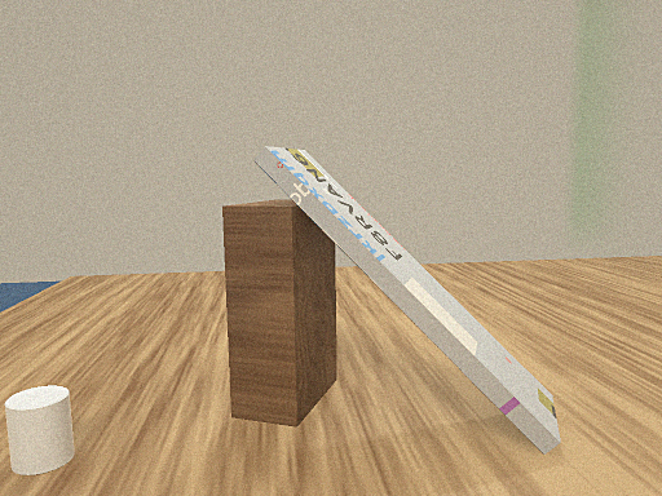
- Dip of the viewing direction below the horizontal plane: 8 degrees
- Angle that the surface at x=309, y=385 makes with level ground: 90 degrees
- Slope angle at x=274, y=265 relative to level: 90 degrees
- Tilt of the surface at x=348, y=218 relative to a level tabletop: 44 degrees
